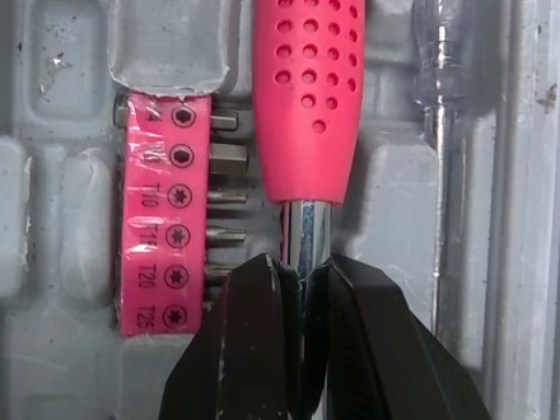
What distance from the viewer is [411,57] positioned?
0.363 feet

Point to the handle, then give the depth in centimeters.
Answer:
(308, 46), 9.4 centimeters

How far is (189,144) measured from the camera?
0.093m

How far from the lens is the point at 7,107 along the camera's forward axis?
0.308 ft

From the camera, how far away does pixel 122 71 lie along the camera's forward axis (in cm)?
9.1

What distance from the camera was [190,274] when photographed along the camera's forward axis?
0.307 feet

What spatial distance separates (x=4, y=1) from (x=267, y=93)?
0.174ft

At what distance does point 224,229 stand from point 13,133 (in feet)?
0.151

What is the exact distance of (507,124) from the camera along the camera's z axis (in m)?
0.106

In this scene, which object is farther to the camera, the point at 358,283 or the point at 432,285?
the point at 432,285

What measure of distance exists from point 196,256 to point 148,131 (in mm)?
25

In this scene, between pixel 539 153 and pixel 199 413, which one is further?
pixel 539 153

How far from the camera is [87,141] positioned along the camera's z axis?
0.322 ft

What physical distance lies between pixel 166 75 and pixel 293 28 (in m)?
0.025

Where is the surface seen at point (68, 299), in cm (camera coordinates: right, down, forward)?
(-4.1, 1.7, 9.3)

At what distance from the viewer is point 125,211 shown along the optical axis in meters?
0.091

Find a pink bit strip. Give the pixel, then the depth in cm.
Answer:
(162, 225), 9.3 cm

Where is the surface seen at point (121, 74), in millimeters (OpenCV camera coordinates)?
(-29, -25, 91)

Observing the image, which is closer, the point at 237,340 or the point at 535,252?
the point at 237,340
